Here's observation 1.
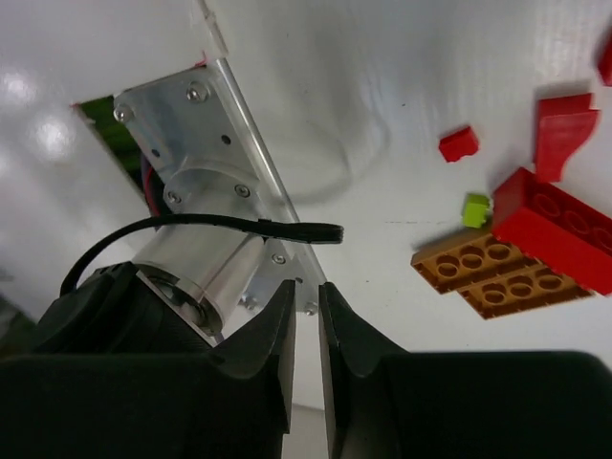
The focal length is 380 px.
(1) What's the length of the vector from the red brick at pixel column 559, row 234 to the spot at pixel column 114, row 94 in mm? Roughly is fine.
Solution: about 249mm
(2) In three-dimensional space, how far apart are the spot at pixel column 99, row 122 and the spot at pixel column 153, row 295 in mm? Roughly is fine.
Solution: about 106mm
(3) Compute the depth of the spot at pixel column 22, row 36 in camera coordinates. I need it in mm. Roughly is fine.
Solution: about 216mm
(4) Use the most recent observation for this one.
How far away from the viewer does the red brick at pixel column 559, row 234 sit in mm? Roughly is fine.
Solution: about 160mm
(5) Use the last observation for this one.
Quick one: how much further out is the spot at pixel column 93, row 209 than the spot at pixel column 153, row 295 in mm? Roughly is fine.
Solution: about 140mm
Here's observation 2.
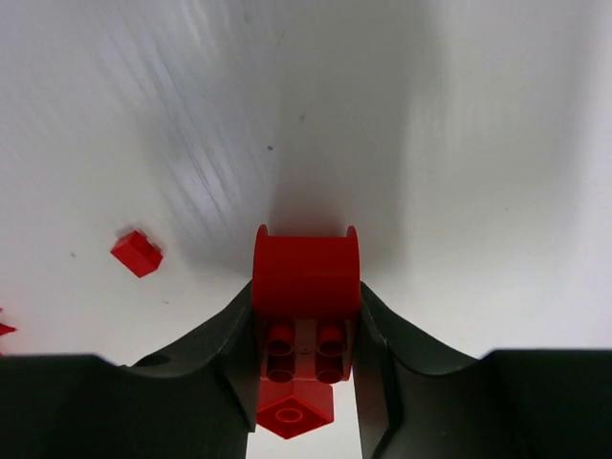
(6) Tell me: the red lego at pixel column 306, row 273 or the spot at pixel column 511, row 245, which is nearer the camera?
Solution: the red lego at pixel column 306, row 273
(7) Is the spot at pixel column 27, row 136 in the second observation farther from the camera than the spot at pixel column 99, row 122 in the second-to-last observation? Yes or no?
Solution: no
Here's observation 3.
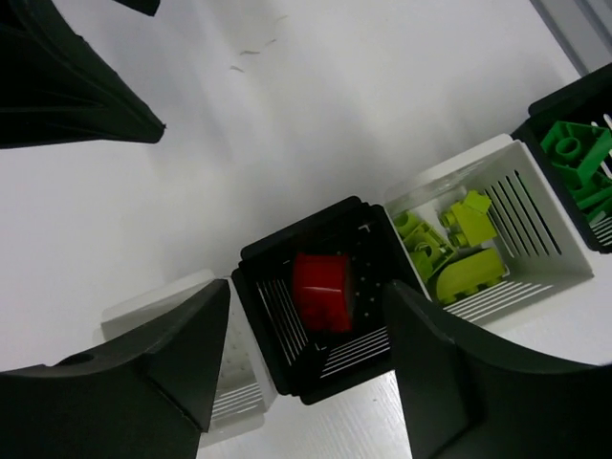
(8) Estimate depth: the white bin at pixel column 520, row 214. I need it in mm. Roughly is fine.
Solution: about 215mm
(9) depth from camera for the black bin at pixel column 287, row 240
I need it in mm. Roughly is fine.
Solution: about 195mm
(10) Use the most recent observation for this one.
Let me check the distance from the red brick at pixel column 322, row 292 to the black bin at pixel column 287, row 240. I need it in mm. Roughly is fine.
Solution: about 43mm
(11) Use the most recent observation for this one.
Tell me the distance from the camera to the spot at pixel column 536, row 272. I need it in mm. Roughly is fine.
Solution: about 229mm
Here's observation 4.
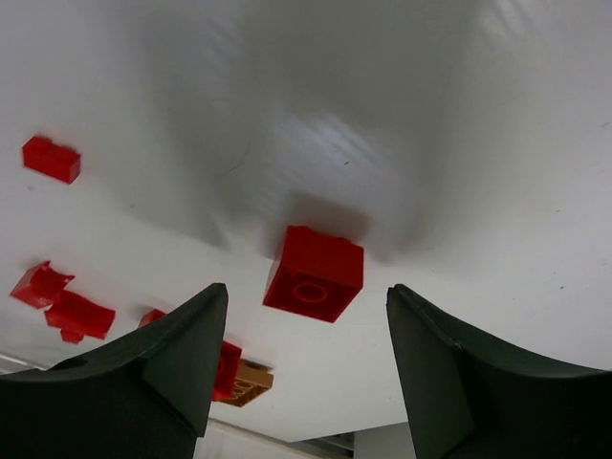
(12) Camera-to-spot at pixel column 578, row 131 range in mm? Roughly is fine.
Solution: about 107mm
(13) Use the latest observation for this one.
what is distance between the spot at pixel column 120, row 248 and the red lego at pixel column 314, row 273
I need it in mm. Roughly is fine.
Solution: about 100mm
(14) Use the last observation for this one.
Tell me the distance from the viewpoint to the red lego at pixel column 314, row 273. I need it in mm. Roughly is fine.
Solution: about 134mm
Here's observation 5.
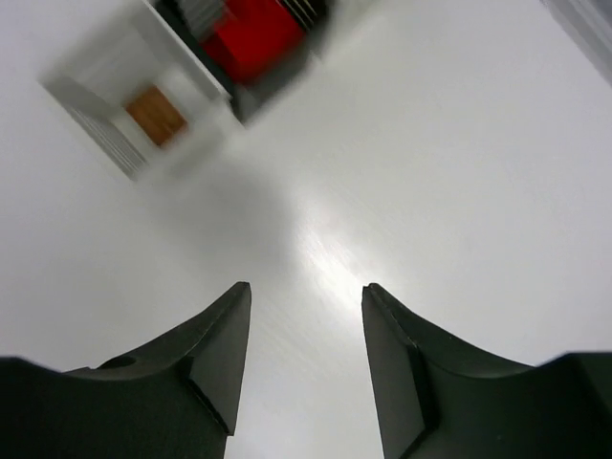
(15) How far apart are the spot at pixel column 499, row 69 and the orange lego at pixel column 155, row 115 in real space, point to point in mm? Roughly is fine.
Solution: about 314mm
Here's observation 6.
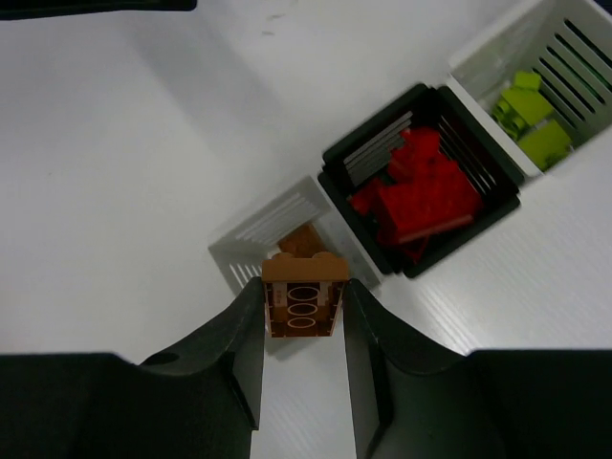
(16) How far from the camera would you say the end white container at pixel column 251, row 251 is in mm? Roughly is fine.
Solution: about 276mm
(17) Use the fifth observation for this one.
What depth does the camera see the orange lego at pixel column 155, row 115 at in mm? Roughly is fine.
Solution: about 303mm
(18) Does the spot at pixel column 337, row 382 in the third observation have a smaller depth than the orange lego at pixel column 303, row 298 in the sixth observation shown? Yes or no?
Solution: no
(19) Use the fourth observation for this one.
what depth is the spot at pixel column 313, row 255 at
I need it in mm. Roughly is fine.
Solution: about 139mm
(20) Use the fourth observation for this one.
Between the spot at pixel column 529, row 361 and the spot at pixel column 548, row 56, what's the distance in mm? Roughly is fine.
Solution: about 74mm
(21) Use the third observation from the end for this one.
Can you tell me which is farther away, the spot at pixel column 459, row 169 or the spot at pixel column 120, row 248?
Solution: the spot at pixel column 120, row 248
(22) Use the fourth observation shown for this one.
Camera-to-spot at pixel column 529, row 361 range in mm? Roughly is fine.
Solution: about 70mm
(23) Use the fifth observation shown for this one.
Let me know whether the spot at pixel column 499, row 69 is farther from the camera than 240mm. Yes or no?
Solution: yes
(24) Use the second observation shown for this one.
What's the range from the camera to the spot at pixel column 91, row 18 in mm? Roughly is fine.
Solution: about 99mm
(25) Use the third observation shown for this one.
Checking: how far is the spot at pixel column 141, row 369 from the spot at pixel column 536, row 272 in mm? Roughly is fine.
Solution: about 232mm
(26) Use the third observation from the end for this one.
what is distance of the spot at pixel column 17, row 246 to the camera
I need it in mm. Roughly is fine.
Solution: about 183mm
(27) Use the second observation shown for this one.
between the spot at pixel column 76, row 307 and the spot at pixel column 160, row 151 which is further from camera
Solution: the spot at pixel column 76, row 307
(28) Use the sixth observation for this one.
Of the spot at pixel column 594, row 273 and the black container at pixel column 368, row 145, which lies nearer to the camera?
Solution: the black container at pixel column 368, row 145
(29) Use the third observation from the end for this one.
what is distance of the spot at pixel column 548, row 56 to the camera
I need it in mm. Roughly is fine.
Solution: about 93mm
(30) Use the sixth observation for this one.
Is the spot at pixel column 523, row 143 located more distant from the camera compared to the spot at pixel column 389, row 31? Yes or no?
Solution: no
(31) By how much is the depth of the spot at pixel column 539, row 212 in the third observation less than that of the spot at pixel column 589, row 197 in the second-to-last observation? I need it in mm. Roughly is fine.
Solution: 179mm
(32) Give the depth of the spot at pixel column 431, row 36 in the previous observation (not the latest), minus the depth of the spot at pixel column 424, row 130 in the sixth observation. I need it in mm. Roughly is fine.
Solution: 97mm
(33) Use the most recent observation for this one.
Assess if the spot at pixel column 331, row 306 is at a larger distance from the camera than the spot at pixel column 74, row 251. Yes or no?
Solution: no
